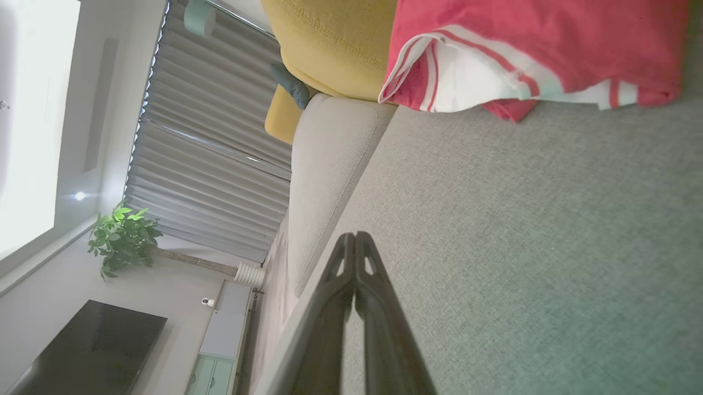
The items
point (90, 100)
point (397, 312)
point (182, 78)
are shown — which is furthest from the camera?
point (182, 78)

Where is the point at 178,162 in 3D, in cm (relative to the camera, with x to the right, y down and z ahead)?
(-225.1, -74.9, 349.0)

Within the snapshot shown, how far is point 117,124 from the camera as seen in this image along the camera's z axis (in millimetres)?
3166

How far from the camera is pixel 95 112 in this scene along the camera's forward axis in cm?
287.8

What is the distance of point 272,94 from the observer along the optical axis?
333.9 centimetres

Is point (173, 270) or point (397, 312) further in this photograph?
point (173, 270)

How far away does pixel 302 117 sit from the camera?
7.460 ft

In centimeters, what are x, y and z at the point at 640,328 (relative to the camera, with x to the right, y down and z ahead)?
(10.5, 4.0, 9.3)

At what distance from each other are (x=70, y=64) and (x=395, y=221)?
3512 millimetres

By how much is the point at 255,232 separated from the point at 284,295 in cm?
205.7

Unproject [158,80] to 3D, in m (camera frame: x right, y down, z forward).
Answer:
(-2.257, -1.632, 3.096)

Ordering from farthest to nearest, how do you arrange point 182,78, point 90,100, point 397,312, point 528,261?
point 182,78 → point 90,100 → point 528,261 → point 397,312

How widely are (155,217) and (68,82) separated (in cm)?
187.5

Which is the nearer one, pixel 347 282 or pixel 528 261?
pixel 347 282

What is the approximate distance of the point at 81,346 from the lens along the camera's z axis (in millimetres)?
2134

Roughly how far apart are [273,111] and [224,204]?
1.765 meters

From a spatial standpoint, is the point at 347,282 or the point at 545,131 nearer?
the point at 347,282

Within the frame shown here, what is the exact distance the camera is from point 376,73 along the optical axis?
506 millimetres

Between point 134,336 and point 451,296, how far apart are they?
3188mm

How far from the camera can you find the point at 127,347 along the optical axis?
229.6cm

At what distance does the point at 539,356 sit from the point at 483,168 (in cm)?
11.3

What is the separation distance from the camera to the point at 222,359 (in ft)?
7.710

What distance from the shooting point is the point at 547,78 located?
115 mm
